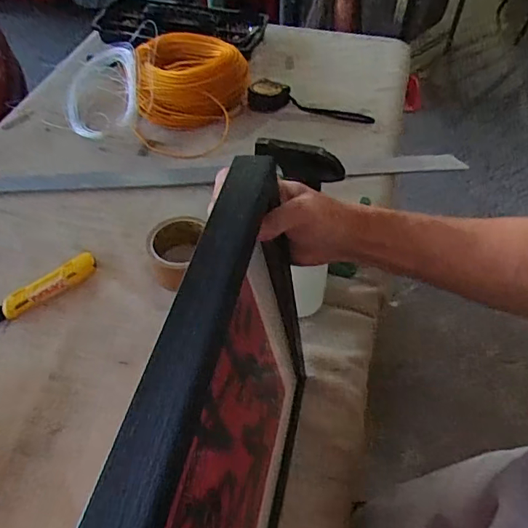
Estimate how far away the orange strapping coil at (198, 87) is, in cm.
91.4
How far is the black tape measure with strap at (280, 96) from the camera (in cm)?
92.8
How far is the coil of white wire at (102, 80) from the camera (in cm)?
93.3
